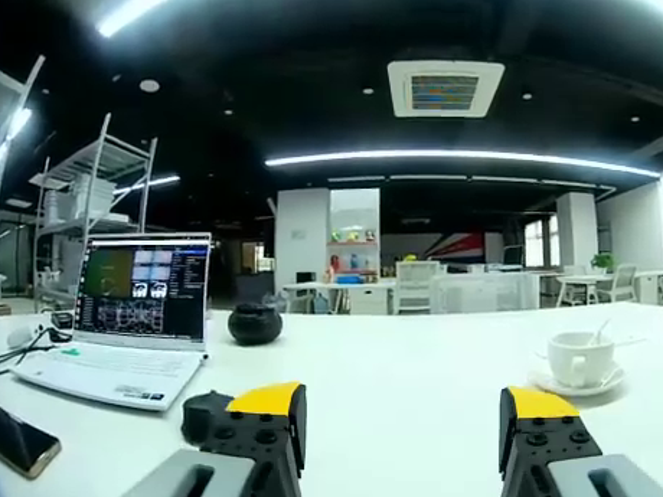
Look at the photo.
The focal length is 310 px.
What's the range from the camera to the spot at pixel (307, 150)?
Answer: ~4.02 m.
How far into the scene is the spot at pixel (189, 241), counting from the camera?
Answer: ~0.60 m.
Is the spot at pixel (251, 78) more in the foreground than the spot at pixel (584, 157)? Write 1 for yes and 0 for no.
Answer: 1
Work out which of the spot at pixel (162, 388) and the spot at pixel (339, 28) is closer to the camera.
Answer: The spot at pixel (162, 388).
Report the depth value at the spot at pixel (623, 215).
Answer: ~3.92 m.
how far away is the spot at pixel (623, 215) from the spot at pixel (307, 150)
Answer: ~6.06 m.
